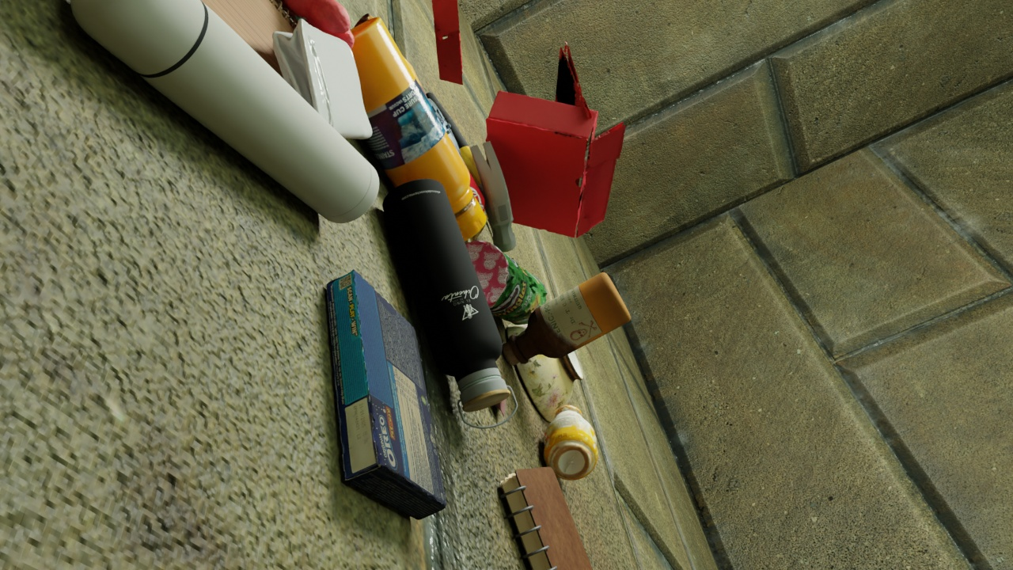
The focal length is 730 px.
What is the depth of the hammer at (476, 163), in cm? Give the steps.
Opposite edges: (434, 93), (505, 251)
Physical size across the view ≈ 23.4 cm
Size in pixels = √((505 − 434)² + (251 − 93)²) = 173 px
Depth = focal length × physical size / size in pixels = 730 × 23.4 / 173 = 98.7 cm
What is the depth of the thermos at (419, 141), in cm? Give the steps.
Opposite edges: (352, 28), (479, 233)
Physical size across the view ≈ 24.4 cm
Size in pixels = √((479 − 352)² + (233 − 28)²) = 241 px
Depth = focal length × physical size / size in pixels = 730 × 24.4 / 241 = 73.9 cm
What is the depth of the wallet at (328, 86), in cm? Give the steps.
Opposite edges: (272, 36), (371, 134)
Physical size across the view ≈ 10.8 cm
Size in pixels = √((371 − 272)² + (134 − 36)²) = 139 px
Depth = focal length × physical size / size in pixels = 730 × 10.8 / 139 = 56.7 cm
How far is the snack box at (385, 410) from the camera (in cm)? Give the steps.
Opposite edges: (357, 273), (396, 512)
Physical size across the view ≈ 15.7 cm
Size in pixels = √((396 − 357)² + (512 − 273)²) = 242 px
Depth = focal length × physical size / size in pixels = 730 × 15.7 / 242 = 47.4 cm
